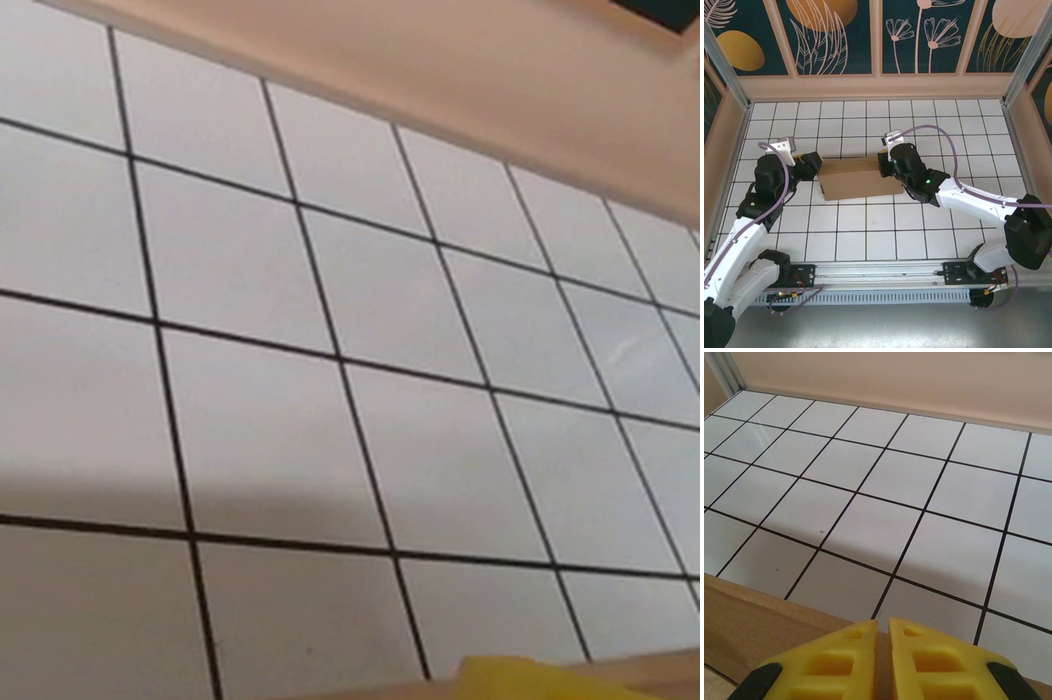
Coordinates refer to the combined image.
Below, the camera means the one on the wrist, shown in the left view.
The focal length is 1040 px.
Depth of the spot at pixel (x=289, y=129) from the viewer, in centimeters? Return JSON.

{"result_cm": 59.2}

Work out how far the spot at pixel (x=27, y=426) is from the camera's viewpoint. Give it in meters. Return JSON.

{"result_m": 0.373}

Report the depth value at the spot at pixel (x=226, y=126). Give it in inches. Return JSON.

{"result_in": 21.9}

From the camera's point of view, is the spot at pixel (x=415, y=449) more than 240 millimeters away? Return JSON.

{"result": true}

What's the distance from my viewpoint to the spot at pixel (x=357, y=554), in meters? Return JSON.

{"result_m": 0.439}

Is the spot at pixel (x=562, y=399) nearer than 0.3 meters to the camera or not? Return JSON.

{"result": false}

